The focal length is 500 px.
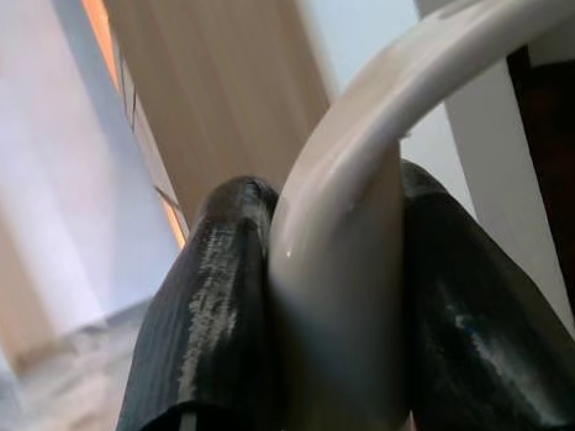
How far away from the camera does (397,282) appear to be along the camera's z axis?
0.06 metres

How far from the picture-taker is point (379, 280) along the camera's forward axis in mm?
63

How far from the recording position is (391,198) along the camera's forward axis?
2.47 inches

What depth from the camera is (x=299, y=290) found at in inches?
2.54

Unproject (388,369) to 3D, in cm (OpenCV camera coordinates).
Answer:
(1.3, 2.0, 6.6)

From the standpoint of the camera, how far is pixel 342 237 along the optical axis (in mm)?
61

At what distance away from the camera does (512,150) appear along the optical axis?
85.4 cm

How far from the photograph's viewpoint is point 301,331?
0.217 ft

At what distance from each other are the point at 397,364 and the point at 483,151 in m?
0.84

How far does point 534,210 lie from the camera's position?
888 millimetres

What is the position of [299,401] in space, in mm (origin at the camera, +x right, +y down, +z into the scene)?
(1, 25, 70)

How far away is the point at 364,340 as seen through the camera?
6.5cm

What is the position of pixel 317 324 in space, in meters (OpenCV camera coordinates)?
(0.004, 0.014, 0.065)
